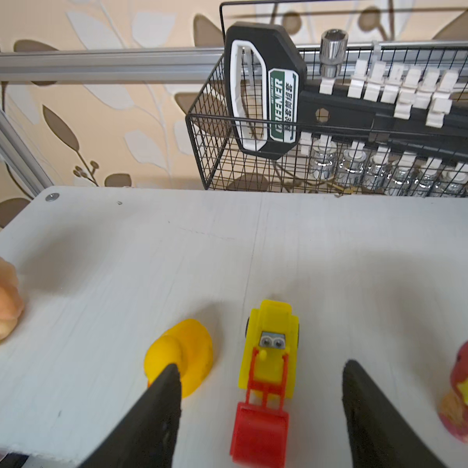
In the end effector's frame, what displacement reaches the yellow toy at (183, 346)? Left by 4.2 cm, then down by 3.5 cm, then forward by 4.4 cm.
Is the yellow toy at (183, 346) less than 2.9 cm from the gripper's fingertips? No.
